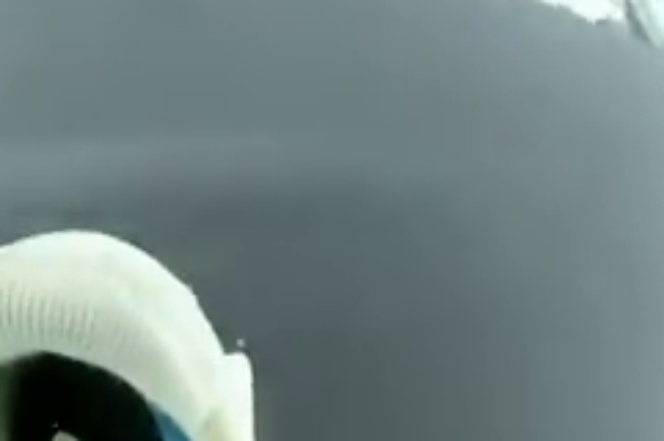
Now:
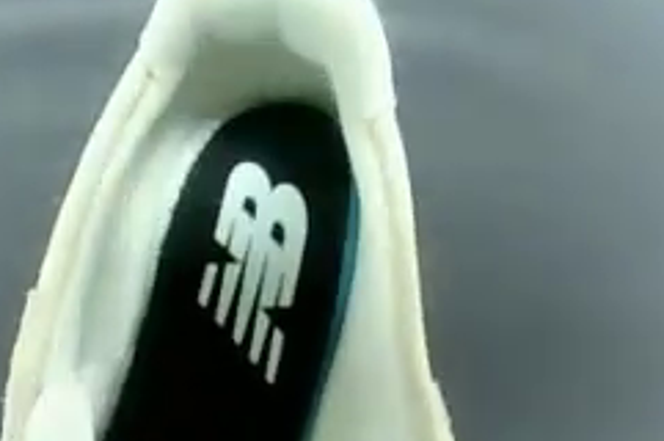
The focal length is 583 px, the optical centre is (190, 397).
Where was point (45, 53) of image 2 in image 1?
out of view
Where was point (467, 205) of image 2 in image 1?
[366, 348]
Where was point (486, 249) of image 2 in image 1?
[392, 391]
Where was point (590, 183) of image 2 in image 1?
[493, 284]
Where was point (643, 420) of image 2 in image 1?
out of view
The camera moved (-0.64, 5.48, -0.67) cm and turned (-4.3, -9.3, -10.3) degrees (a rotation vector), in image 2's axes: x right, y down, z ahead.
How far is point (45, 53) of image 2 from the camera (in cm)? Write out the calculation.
Match in image 1: out of view, so can't triangulate
Depth by eye: about 20.6 cm
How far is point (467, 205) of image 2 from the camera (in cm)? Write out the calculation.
Match in image 1: (366, 348)
Lens distortion: too large to triangulate
Depth by eye: about 19.4 cm
